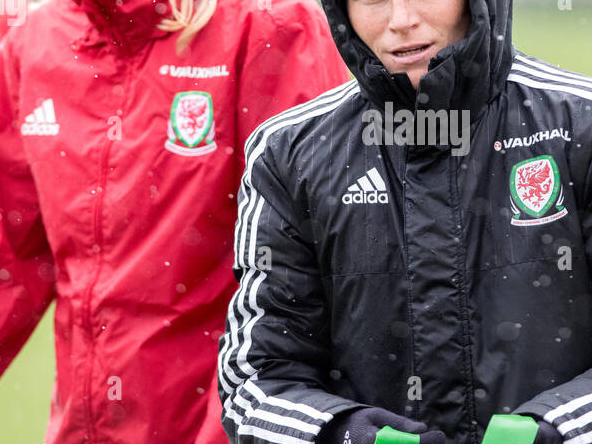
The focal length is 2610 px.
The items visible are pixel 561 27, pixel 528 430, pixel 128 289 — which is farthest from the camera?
pixel 561 27

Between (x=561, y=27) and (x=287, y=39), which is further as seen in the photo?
(x=561, y=27)

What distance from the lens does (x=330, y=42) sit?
14.2 feet

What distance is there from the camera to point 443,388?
11.2ft

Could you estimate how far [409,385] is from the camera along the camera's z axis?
348 centimetres

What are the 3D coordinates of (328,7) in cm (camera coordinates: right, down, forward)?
(5, -30, 366)

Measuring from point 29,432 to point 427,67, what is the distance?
7939 millimetres

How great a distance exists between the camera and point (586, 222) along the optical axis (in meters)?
3.46

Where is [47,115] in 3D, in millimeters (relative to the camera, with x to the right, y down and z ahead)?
(-418, -180, 4420)

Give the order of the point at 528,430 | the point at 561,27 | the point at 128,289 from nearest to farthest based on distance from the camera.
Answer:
the point at 528,430, the point at 128,289, the point at 561,27

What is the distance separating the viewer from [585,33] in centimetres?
2652

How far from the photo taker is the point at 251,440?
342cm

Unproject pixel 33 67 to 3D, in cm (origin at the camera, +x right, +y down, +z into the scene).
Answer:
(-45, -26, 449)

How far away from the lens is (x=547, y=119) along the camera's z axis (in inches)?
139

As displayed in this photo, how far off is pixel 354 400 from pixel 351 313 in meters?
0.12

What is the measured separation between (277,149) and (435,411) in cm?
49

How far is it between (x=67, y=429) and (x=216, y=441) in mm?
425

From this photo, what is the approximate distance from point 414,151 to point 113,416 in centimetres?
96

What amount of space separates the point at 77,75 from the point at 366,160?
94 cm

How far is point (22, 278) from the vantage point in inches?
180

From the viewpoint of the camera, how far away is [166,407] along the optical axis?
4282 millimetres

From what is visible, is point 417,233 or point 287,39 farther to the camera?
point 287,39

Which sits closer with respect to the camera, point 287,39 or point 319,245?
point 319,245
